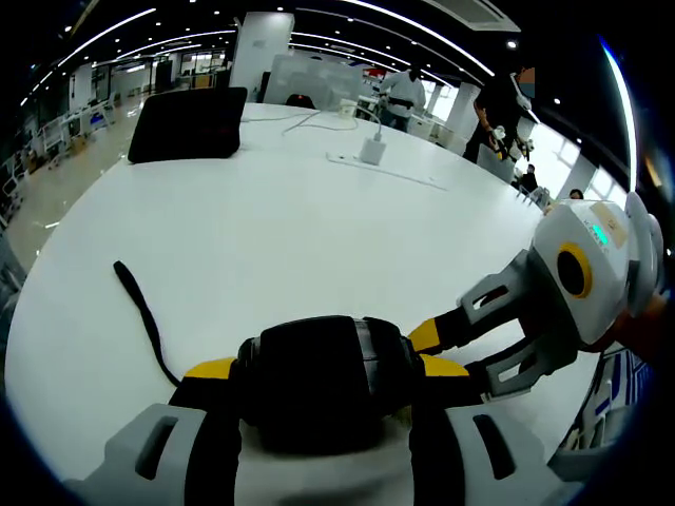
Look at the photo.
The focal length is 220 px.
Find the real distance, not the image one, between the spot at pixel column 489, row 278 and the spot at pixel column 380, row 114. I need it in cm.
318.1 centimetres

Find the distance between the spot at pixel column 442, row 83 and the spot at pixel column 386, row 190. I need it in cm.
693.4 centimetres

Which one's nearer, the spot at pixel column 442, row 83 or the spot at pixel column 380, row 114?
the spot at pixel column 380, row 114

Find the distance between the spot at pixel column 386, row 190 and the camera. I need it in cm.
37.6 centimetres

Is it the spot at pixel column 489, row 278 or the spot at pixel column 308, row 264 that's farther from the camera?
the spot at pixel column 308, row 264

